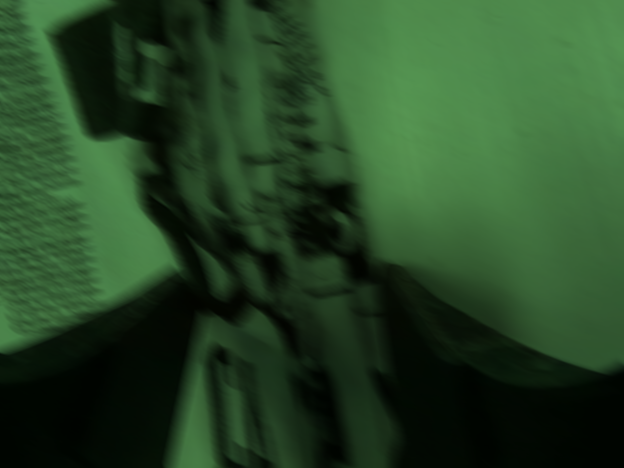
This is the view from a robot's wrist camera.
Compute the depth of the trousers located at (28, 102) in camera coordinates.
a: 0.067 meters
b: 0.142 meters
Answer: b: 0.142 meters
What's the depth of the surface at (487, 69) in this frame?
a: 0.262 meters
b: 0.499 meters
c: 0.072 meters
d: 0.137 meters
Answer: d: 0.137 meters
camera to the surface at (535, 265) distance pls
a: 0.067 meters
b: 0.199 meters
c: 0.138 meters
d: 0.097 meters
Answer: c: 0.138 meters
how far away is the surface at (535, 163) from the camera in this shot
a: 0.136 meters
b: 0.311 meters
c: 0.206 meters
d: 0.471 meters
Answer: a: 0.136 meters
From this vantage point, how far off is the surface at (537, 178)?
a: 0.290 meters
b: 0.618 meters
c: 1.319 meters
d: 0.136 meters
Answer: d: 0.136 meters
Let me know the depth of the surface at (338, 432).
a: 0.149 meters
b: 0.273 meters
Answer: a: 0.149 meters
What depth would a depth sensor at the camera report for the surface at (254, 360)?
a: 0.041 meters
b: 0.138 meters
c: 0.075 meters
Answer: b: 0.138 meters
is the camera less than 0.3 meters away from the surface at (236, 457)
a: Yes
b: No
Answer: a: Yes
